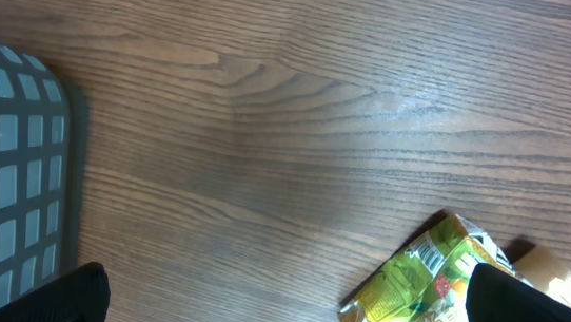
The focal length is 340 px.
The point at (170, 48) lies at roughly 29.3 cm from the camera.
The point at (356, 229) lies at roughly 29.6 cm from the camera.
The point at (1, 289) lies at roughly 22.1 cm from the camera.
